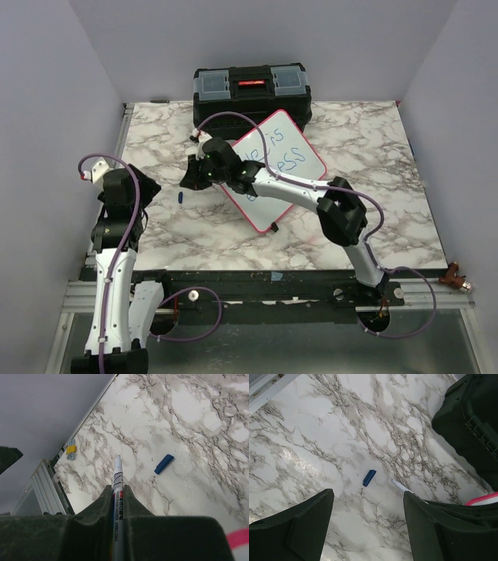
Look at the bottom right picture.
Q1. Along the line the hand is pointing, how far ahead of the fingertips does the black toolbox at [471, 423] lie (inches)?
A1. About 9.5 in, forward only.

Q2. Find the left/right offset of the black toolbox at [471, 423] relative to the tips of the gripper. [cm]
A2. It's 22.9 cm to the right.

